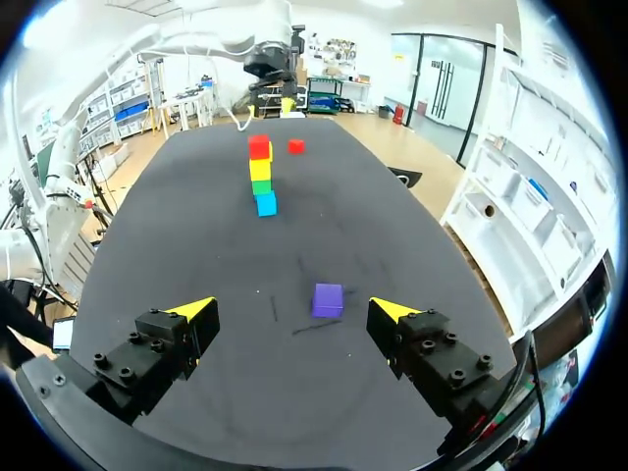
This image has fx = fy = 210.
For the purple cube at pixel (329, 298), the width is 3.3 cm.
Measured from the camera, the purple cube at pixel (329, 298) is 20.9 cm away.
